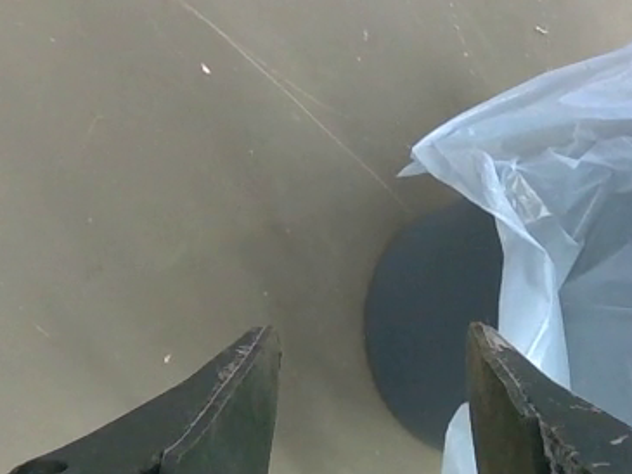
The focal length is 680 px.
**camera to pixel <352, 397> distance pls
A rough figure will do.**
Roughly 15 inches from the viewpoint.

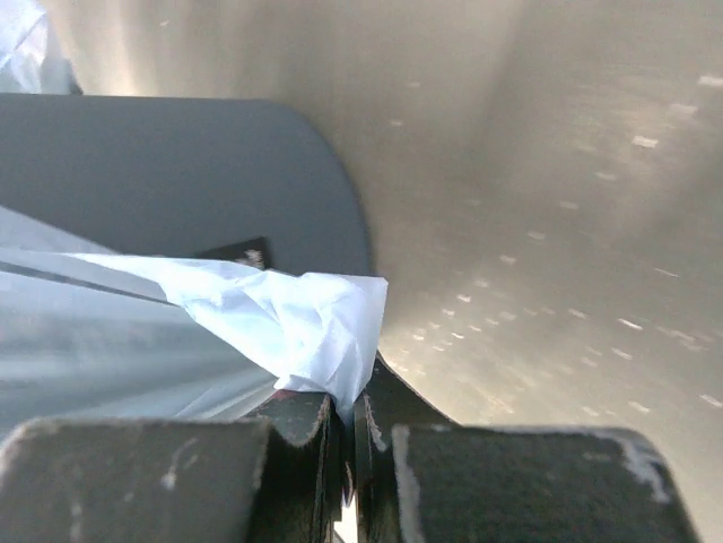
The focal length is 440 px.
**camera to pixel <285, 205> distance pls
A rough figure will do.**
Roughly 7 inches from the viewpoint.

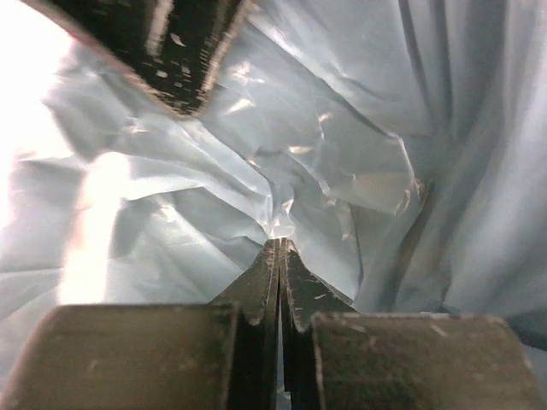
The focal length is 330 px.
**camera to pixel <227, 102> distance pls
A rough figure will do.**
Roughly 6 inches from the viewpoint.

